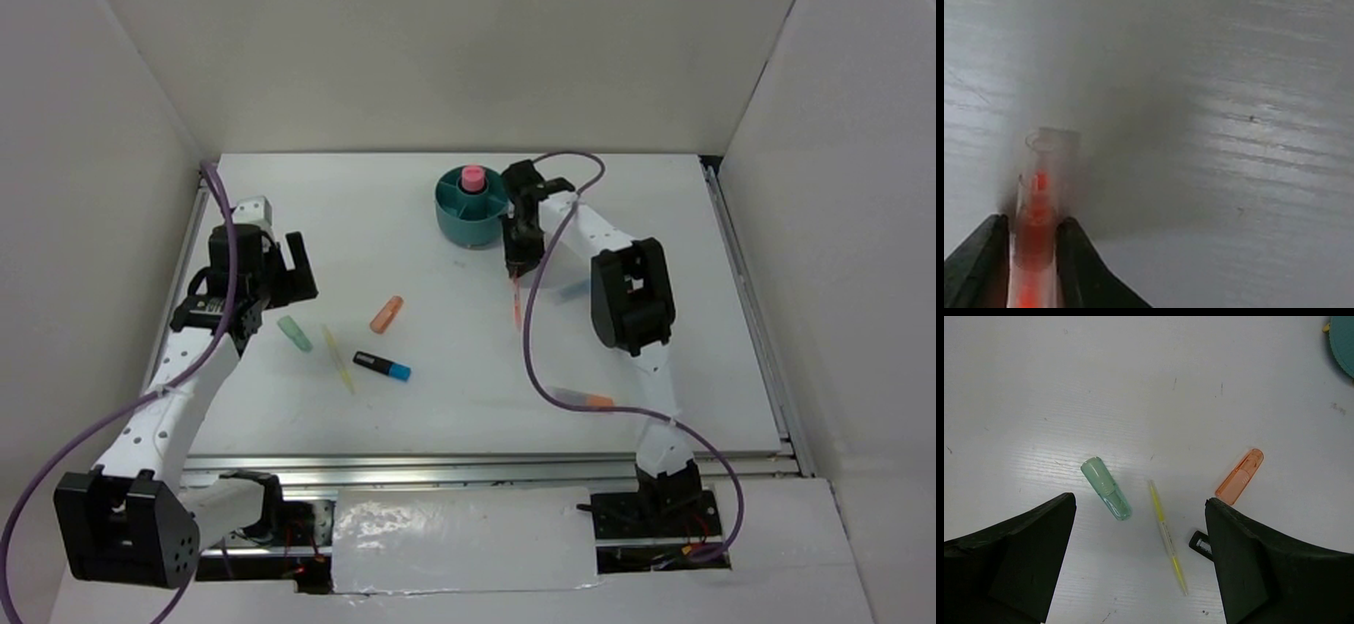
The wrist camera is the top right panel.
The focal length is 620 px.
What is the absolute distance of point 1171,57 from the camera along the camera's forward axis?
0.12 m

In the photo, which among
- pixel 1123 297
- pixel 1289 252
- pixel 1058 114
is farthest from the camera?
pixel 1289 252

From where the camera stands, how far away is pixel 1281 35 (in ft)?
0.40

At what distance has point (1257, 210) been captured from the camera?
5.66 inches

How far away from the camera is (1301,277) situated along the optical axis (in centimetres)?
15.5

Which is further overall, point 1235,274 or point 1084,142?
point 1235,274

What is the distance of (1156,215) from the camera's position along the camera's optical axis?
0.474ft

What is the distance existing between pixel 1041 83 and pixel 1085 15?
1.8 centimetres

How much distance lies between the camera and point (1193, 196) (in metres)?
0.14

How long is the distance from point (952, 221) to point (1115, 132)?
0.05 meters

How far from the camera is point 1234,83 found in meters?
0.13

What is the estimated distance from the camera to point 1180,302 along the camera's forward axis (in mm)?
160

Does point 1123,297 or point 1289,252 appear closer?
point 1123,297

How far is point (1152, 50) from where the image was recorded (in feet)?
0.40

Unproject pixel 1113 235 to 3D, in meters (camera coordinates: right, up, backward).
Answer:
(-0.009, -0.019, -0.148)

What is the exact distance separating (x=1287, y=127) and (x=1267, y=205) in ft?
0.07

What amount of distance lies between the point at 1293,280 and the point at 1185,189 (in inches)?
1.49

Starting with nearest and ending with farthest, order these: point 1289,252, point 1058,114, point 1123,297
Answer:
point 1123,297 → point 1058,114 → point 1289,252

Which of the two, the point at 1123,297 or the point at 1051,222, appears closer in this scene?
the point at 1123,297

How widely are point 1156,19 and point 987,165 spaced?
0.05 m

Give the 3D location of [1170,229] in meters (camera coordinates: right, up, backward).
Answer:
(0.004, -0.018, -0.147)

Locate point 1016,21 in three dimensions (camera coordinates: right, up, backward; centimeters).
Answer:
(-2.6, 2.6, -11.8)
